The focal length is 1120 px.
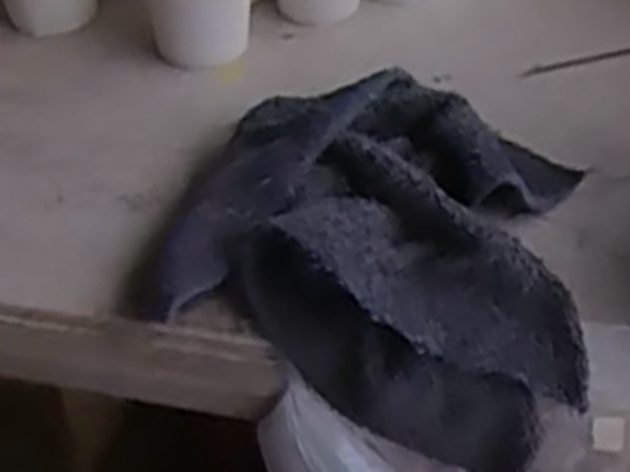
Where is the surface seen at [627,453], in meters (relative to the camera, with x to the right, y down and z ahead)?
(0.125, 0.087, 0.439)

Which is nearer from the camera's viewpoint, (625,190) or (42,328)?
(42,328)

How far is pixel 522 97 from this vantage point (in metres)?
0.614

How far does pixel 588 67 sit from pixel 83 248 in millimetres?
302

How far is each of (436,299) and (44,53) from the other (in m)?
0.288

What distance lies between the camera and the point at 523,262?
0.454 metres

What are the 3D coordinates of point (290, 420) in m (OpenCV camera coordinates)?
(-0.010, 0.075, 0.457)

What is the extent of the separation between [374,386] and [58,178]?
0.647ft

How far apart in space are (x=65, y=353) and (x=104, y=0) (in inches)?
10.18

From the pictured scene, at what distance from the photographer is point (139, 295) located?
1.565ft

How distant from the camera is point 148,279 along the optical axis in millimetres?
477

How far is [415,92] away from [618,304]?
15.4 cm

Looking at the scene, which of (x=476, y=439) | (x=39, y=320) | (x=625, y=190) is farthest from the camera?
(x=625, y=190)

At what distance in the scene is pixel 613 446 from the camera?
17.25 inches

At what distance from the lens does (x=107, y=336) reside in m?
0.479

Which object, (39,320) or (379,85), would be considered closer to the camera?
(39,320)

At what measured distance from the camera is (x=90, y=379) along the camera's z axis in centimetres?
49.0

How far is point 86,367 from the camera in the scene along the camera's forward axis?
0.487m

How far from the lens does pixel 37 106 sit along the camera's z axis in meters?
0.582

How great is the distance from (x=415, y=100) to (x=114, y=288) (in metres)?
0.174

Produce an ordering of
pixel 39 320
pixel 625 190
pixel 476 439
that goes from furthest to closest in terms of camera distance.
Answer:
pixel 625 190, pixel 39 320, pixel 476 439

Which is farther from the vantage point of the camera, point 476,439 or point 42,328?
point 42,328

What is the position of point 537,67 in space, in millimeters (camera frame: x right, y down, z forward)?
(126, -95, 631)
